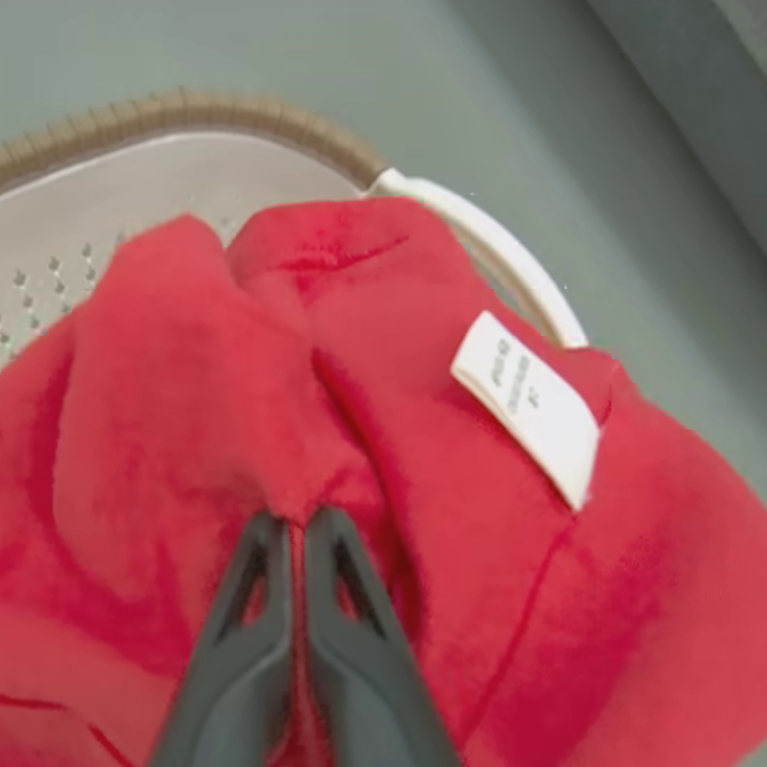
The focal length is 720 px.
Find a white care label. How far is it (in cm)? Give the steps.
Position in the image: (514, 384)
Endpoints: (467, 331), (592, 469)
Span in the image = √((592 − 467)² + (469 − 331)²) = 186 px
Actual span ≈ 3.3 cm
Distance = focal length × actual span / span in the image = 720 × 3.3 / 186 = 12.8 cm
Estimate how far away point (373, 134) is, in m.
0.409
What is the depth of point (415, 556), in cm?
11.0
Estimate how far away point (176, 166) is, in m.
0.224
